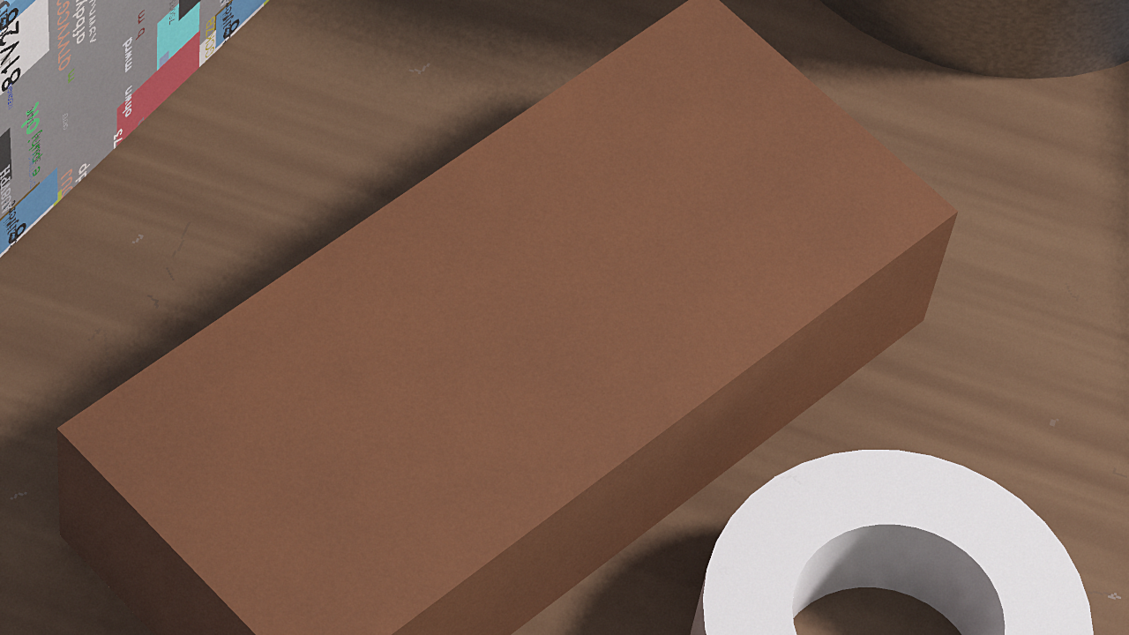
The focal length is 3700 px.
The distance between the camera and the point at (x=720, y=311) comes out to 56.4 cm.
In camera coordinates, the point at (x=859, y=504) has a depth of 56.1 cm.
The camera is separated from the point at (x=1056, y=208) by 62.0 cm.
